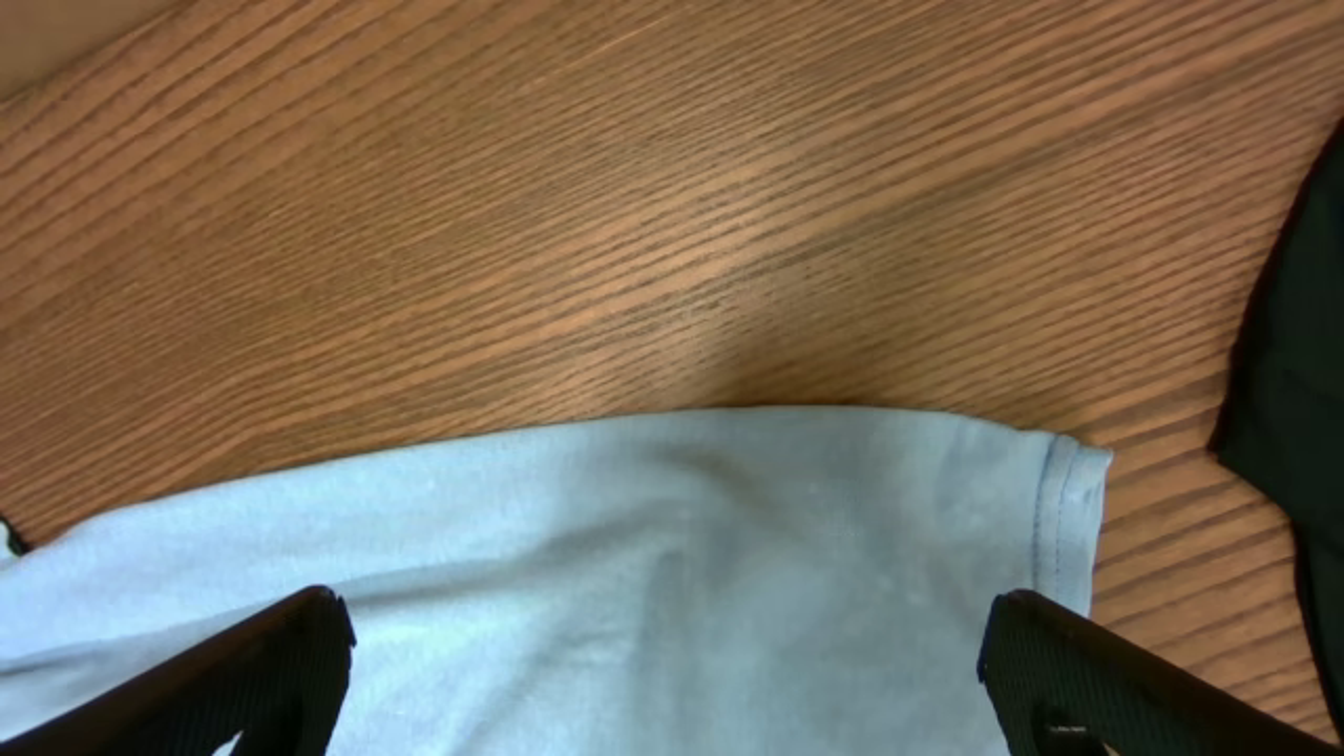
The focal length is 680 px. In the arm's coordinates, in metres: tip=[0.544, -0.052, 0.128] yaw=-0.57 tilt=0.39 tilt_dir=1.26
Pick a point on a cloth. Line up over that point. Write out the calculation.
Cloth: pixel (1282, 423)
Going straight down, the gripper lands at: (707, 460)
Gap right in the image ≈ 0.165 m
Gap up in the image ≈ 0.018 m
Image right, in the arm's axes = (cos(yaw), sin(yaw)) = (cos(-0.57), sin(-0.57)) = (0.842, -0.540)
Image up, in the arm's axes = (-sin(yaw), cos(yaw)) = (0.540, 0.842)
Move = gap right × image right + gap up × image up = 0.165 × (0.842, -0.540) + 0.018 × (0.540, 0.842) = (0.149, -0.074) m
New position = tip + move = (0.544, -0.052) + (0.149, -0.074) = (0.693, -0.126) m
Length of the move = √(0.149² + (-0.074)²) = 0.166 m
Lined up already (within 0.02 m)? 0.166 ≥ 0.02, so no
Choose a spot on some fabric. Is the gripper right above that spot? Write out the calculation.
Fabric: pixel (683, 580)
Going straight down, the gripper lands at: (707, 460)
Gap right in the image ≈ -0.007 m
Gap up in the image ≈ -0.040 m
Image right, in the arm's axes = (cos(yaw), sin(yaw)) = (cos(-0.57), sin(-0.57)) = (0.842, -0.540)
Image up, in the arm's axes = (-sin(yaw), cos(yaw)) = (0.540, 0.842)
Move = gap right × image right + gap up × image up = -0.007 × (0.842, -0.540) + (-0.040) × (0.540, 0.842) = (-0.027, -0.030) m
New position = tip + move = (0.544, -0.052) + (-0.027, -0.030) = (0.517, -0.082) m
Length of the move = √((-0.027)² + (-0.030)²) = 0.040 m
Lined up (within 0.02 m)? 0.040 ≥ 0.02, so no
